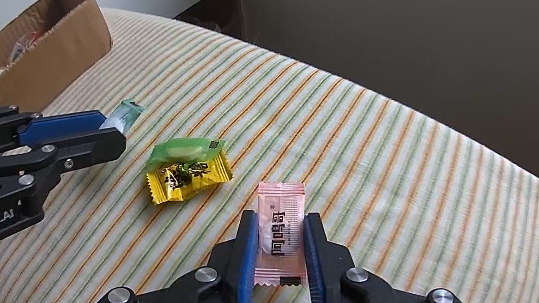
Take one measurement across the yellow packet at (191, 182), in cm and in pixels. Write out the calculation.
Actual size ≈ 1.7 cm
Opposite edges: (186, 163), (194, 194)
Size in the image = √((194 − 186)² + (194 − 163)²) = 32 px
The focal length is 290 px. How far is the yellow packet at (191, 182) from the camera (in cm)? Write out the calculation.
Distance from the camera = focal length × actual size / size in the image = 290 × 1.7 / 32 = 15.4 cm
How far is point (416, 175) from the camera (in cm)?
15.2
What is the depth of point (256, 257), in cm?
11.5
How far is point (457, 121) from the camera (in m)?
0.555
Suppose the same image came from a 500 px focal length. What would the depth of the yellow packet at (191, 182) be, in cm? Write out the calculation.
Distance from the camera = focal length × actual size / size in the image = 500 × 1.7 / 32 = 26.6 cm
